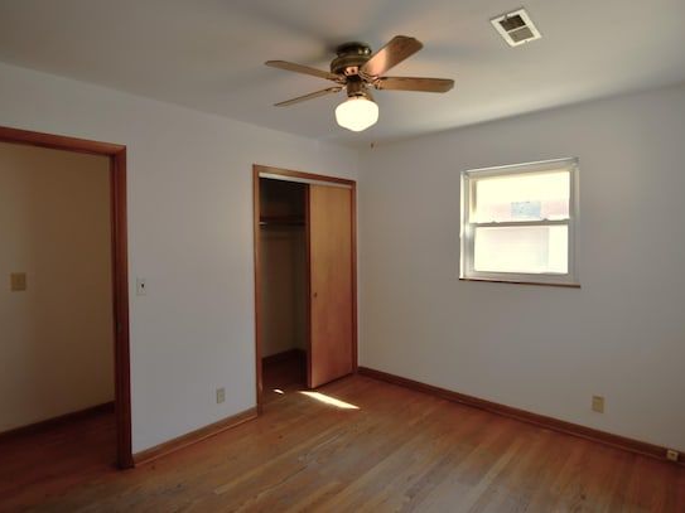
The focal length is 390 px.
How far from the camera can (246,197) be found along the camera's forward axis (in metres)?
3.19

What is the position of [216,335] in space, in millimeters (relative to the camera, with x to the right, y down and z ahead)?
(-973, 612, 3014)

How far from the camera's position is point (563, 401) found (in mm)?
2988

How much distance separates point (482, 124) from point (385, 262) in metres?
1.57

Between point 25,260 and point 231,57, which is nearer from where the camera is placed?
point 231,57

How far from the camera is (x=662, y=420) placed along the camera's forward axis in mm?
2605

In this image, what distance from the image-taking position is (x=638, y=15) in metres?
1.68

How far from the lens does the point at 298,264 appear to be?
498 cm

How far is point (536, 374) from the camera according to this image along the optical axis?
3112 millimetres

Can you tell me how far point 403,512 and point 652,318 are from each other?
2.03 metres

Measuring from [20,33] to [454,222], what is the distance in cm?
310

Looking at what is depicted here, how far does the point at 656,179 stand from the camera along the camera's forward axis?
2.57 metres

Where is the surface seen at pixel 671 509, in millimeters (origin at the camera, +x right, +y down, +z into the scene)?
(1781, 1372, 2146)

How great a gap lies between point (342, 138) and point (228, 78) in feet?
5.12

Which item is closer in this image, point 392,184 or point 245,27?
point 245,27

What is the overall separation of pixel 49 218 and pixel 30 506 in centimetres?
200

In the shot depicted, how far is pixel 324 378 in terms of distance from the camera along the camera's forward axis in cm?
399

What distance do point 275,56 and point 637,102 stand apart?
237cm

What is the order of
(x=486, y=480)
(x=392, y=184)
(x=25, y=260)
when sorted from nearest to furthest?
(x=486, y=480) < (x=25, y=260) < (x=392, y=184)

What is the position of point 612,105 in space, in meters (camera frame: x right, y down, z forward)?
(1.84, -1.03, 2.70)

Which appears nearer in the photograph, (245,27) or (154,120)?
(245,27)

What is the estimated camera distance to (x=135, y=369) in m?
2.56

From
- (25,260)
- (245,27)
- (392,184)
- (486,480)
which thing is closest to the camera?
(245,27)
